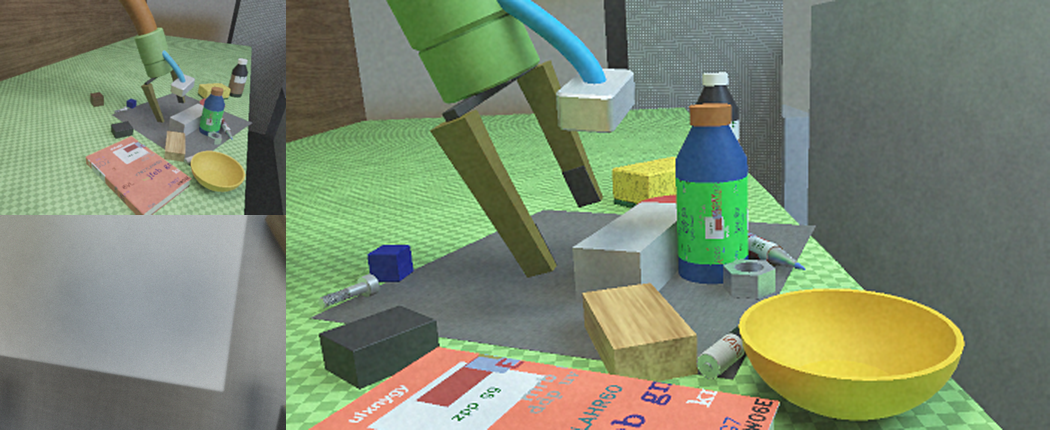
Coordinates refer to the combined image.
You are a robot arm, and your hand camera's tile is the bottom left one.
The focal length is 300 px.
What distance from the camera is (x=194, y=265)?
0.08 m

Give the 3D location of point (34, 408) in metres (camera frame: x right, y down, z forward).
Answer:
(-0.053, 0.042, 0.143)

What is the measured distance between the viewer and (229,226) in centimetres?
8.0

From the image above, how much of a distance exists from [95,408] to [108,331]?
5.9 centimetres

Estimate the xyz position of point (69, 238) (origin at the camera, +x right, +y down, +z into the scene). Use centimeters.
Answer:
(-2.2, -2.5, 9.1)

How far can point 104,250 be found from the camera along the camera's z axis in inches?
3.50

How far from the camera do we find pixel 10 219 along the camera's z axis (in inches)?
3.78

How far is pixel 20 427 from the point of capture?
14.5cm

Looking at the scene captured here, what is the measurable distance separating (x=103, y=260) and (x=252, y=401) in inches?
3.18

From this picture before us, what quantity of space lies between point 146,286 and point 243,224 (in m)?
0.03

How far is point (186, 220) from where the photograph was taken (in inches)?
3.26

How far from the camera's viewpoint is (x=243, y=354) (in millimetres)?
118

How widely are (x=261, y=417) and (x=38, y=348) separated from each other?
0.09 metres

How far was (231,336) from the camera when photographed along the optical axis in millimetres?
119
